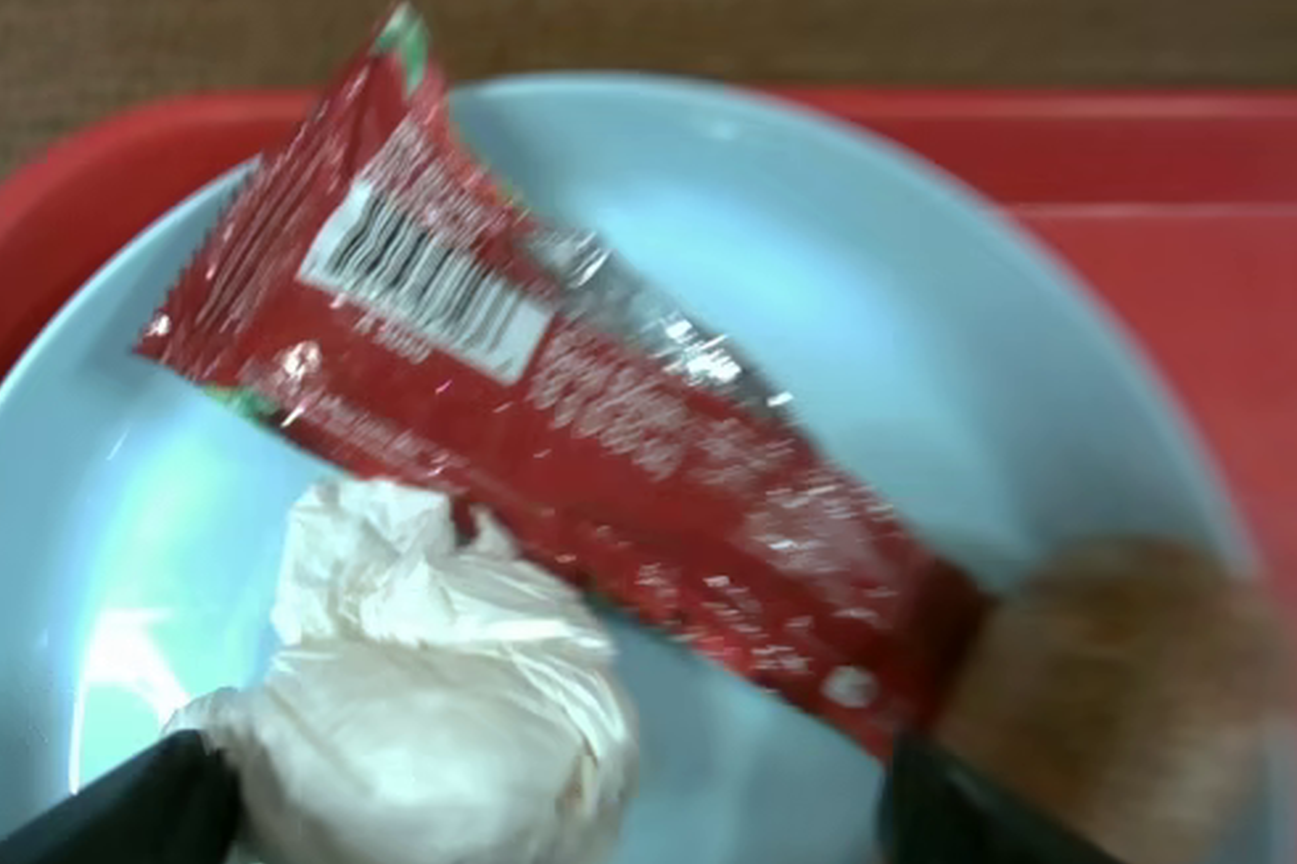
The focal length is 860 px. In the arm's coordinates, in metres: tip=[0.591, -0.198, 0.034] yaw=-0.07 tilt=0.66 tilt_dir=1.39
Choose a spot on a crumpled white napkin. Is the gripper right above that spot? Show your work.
Crumpled white napkin: pixel (423, 722)
Spot straight below the gripper: (547, 776)
Gap right in the image ≈ -0.014 m
Gap up in the image ≈ 0.007 m
Image right, in the arm's axes = (cos(yaw), sin(yaw)) = (cos(-0.07), sin(-0.07)) = (0.998, -0.070)
Image up, in the arm's axes = (-sin(yaw), cos(yaw)) = (0.070, 0.998)
Move = gap right × image right + gap up × image up = -0.014 × (0.998, -0.070) + 0.007 × (0.070, 0.998) = (-0.013, 0.008) m
Target = tip + move = (0.591, -0.198) + (-0.013, 0.008) = (0.578, -0.190) m
Distance to move = √((-0.013)² + 0.008²) = 0.015 m
Lined up (within 0.02 m)? 0.015 < 0.02, so yes
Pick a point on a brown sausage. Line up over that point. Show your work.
Brown sausage: pixel (1126, 696)
Spot straight below the gripper: (547, 776)
Gap right in the image ≈ 0.072 m
Gap up in the image ≈ 0.009 m
Image right, in the arm's axes = (cos(yaw), sin(yaw)) = (cos(-0.07), sin(-0.07)) = (0.998, -0.070)
Image up, in the arm's axes = (-sin(yaw), cos(yaw)) = (0.070, 0.998)
Move = gap right × image right + gap up × image up = 0.072 × (0.998, -0.070) + 0.009 × (0.070, 0.998) = (0.072, 0.004) m
Target = tip + move = (0.591, -0.198) + (0.072, 0.004) = (0.663, -0.194) m
Distance to move = √(0.072² + 0.004²) = 0.072 m
Lined up already (within 0.02 m)? 0.072 ≥ 0.02, so no
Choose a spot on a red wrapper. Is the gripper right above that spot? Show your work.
Red wrapper: pixel (556, 416)
Spot straight below the gripper: (547, 776)
Gap right in the image ≈ 0.002 m
Gap up in the image ≈ 0.044 m
Image right, in the arm's axes = (cos(yaw), sin(yaw)) = (cos(-0.07), sin(-0.07)) = (0.998, -0.070)
Image up, in the arm's axes = (-sin(yaw), cos(yaw)) = (0.070, 0.998)
Move = gap right × image right + gap up × image up = 0.002 × (0.998, -0.070) + 0.044 × (0.070, 0.998) = (0.005, 0.044) m
Target = tip + move = (0.591, -0.198) + (0.005, 0.044) = (0.596, -0.154) m
Distance to move = √(0.005² + 0.044²) = 0.044 m
Lined up (within 0.02 m)? 0.044 ≥ 0.02, so no
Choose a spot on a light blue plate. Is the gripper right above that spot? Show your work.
Light blue plate: pixel (56, 524)
Spot straight below the gripper: (547, 776)
Gap right in the image ≈ -0.066 m
Gap up in the image ≈ 0.030 m
Image right, in the arm's axes = (cos(yaw), sin(yaw)) = (cos(-0.07), sin(-0.07)) = (0.998, -0.070)
Image up, in the arm's axes = (-sin(yaw), cos(yaw)) = (0.070, 0.998)
Move = gap right × image right + gap up × image up = -0.066 × (0.998, -0.070) + 0.030 × (0.070, 0.998) = (-0.064, 0.035) m
Target = tip + move = (0.591, -0.198) + (-0.064, 0.035) = (0.527, -0.163) m
Distance to move = √((-0.064)² + 0.035²) = 0.073 m
Lined up (within 0.02 m)? 0.073 ≥ 0.02, so no
